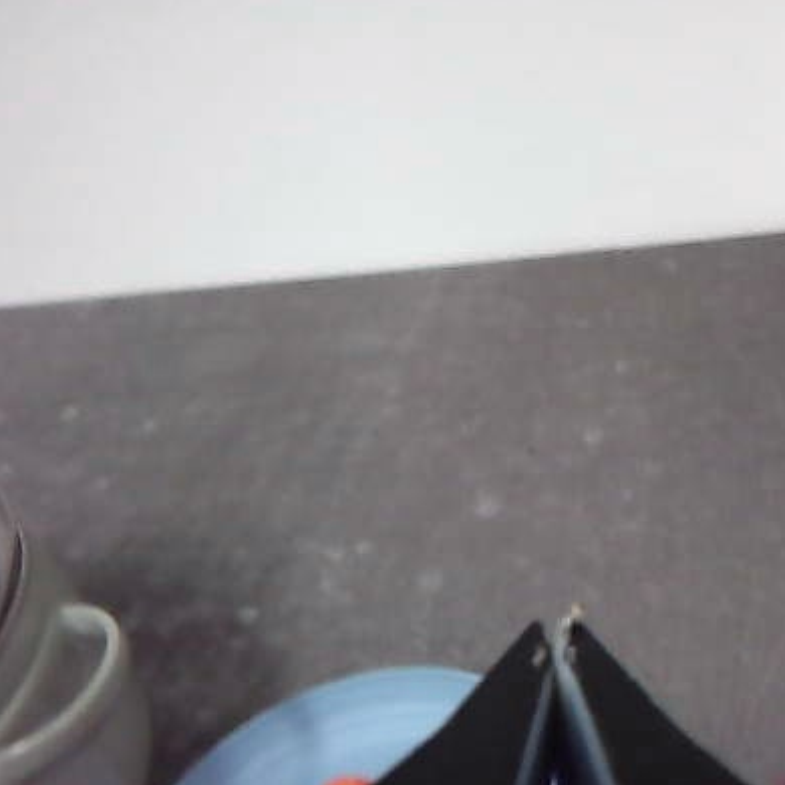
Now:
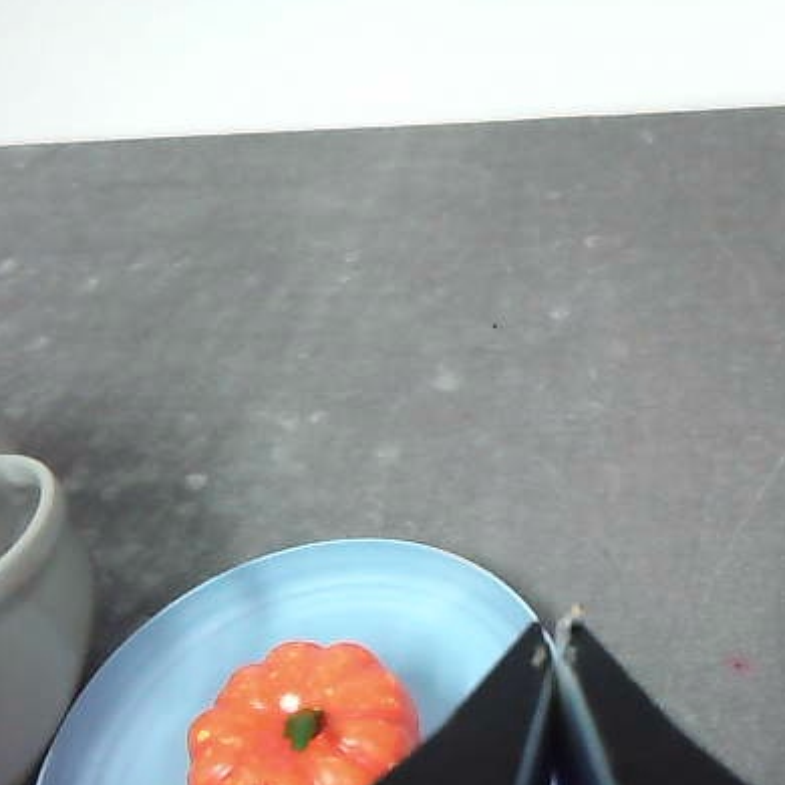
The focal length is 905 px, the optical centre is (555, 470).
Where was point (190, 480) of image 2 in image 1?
[242, 614]
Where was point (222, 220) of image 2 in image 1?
[271, 361]
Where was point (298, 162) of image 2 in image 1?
[342, 303]
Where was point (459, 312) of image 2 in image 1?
[497, 440]
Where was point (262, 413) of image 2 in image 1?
[311, 546]
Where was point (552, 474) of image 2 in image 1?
[592, 596]
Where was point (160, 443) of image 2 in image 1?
[213, 579]
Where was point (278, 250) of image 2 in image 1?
[324, 387]
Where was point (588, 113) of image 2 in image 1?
[613, 245]
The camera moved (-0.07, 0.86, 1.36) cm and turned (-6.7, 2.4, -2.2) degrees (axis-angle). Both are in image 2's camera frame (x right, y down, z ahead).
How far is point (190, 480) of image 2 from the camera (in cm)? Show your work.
Match in image 1: (242, 614)
Lens distortion: small
Corrected for the turn = (242, 614) rotated by (6.7, -2.4, 2.2) degrees = (199, 496)
Disparity in y = 496 - 480 = 16 px
Pixels from centre = 496 - 470 = 26 px
Depth = (focal length · move down - pixels from centre · move ahead) / disparity = (905 · 0.86 - 26 · 1.36) / 16 = (778.3 - 35.36) / 16 = 742.94 / 16 = 46.4 cm
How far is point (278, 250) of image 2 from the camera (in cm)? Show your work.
Match in image 1: (324, 387)
Lens distortion: small
Corrected for the turn = (324, 387) rotated by (6.7, -2.4, 2.2) degrees = (284, 267)
Disparity in y = 267 - 250 = 17 px
Pixels from centre = 267 - 470 = -203 px
Depth = (focal length · move down - pixels from centre · move ahead) / disparity = (905 · 0.86 - (-203) · 1.36) / 17 = (778.3 - (-276.08)) / 17 = 1054.38 / 17 = 62.0 cm
